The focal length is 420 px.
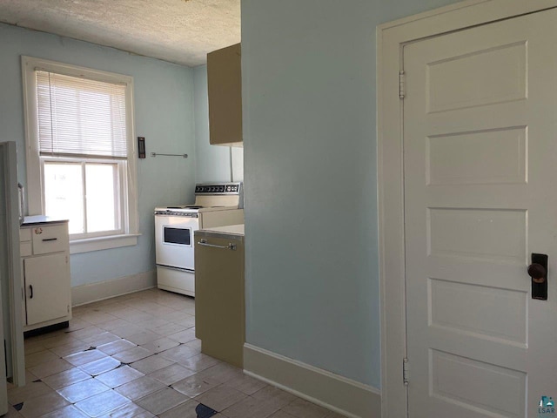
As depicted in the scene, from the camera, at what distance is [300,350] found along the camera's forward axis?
251 centimetres

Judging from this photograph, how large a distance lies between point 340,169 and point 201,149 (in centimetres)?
349

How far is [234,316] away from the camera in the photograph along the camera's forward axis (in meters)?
2.91

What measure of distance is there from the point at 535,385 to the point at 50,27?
456cm

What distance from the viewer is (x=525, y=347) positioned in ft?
5.64

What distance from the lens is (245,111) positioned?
9.02ft

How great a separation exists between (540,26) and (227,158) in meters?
3.90

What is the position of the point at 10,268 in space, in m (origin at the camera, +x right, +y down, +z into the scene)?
(-1.55, 0.34, 2.45)

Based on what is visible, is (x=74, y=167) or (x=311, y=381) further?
(x=74, y=167)

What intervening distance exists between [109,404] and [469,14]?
106 inches

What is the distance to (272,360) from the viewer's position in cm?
265

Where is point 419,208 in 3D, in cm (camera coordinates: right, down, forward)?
(65, 0, 197)

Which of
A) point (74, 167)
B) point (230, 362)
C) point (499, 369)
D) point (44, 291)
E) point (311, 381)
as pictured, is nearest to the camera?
point (499, 369)

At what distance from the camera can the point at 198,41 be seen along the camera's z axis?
4.41 m

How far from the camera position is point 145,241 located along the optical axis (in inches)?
198

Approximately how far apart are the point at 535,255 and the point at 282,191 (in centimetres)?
136

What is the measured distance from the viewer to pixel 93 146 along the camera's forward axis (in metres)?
4.50

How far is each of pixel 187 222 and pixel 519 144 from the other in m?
3.49

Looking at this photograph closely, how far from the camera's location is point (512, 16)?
1.67 m

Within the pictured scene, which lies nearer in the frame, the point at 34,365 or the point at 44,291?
the point at 34,365

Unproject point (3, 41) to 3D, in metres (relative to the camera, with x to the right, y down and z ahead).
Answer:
(-2.48, -1.51, 3.83)

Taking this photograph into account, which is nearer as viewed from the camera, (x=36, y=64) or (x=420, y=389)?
(x=420, y=389)

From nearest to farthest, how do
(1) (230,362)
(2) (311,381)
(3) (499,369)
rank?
(3) (499,369), (2) (311,381), (1) (230,362)
